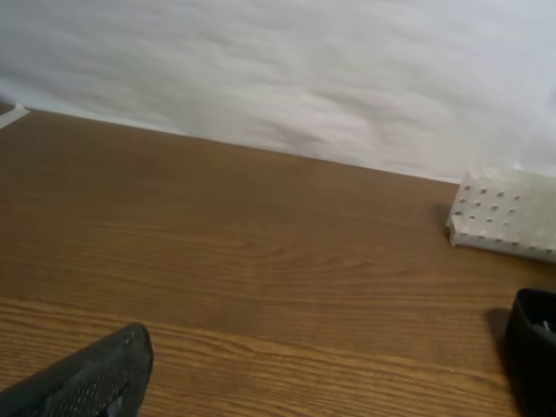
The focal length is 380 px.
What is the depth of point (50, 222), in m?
0.39
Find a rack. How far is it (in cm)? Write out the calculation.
Position in the image: (525, 214)
Endpoints: (522, 256), (537, 174)
Size in the image = √((537 - 522)² + (256 - 174)²) = 83 px
Actual size ≈ 10.6 cm
Depth = focal length · actual size / size in the image = 380 · 10.6 / 83 = 48.5 cm
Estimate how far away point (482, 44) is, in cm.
54.1
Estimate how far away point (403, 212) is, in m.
0.53
